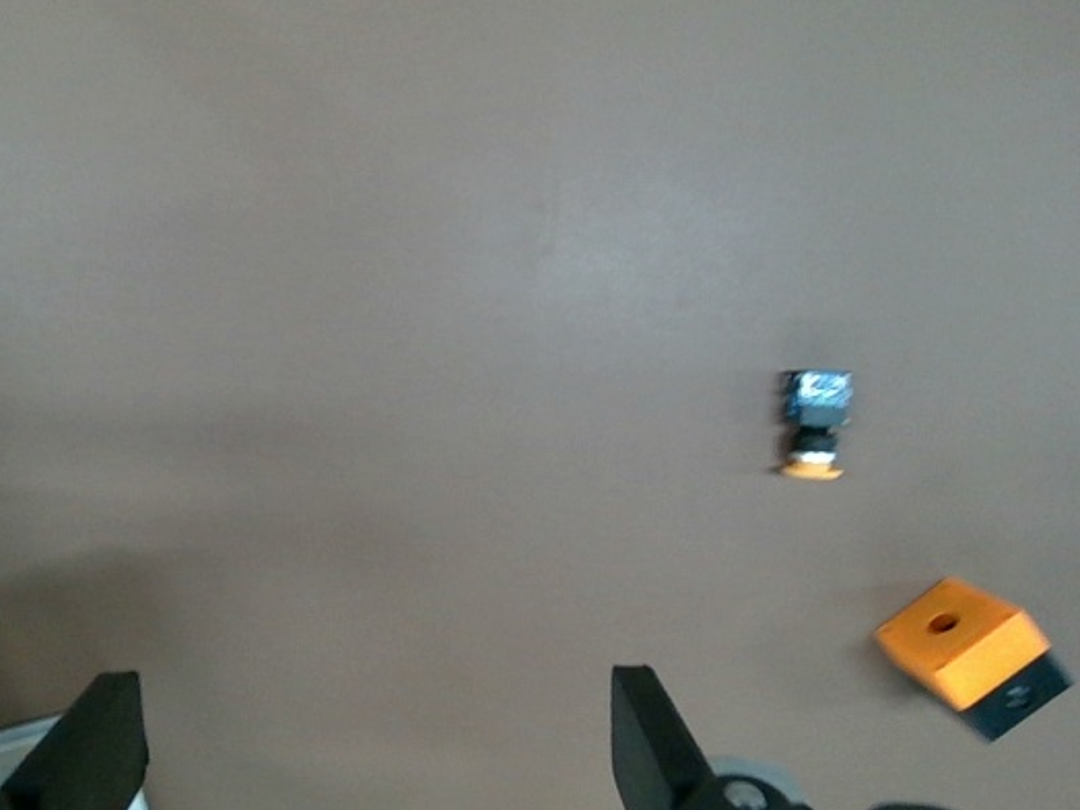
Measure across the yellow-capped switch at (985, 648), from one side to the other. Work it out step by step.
Actual size ≈ 8.0 cm
Edges: (931, 689), (1028, 616)
Size in pixels = sqrt((1028 - 931)^2 + (689 - 616)^2) = 121 px
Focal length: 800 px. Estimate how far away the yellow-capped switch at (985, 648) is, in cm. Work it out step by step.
Distance from the camera = focal length * actual size / size in pixels = 800 * 8.0 / 121 = 52.9 cm
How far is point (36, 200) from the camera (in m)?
0.571
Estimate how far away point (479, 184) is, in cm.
57.5
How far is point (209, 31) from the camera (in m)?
0.562
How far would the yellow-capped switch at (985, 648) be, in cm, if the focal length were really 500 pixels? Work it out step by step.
Distance from the camera = focal length * actual size / size in pixels = 500 * 8.0 / 121 = 33.1 cm
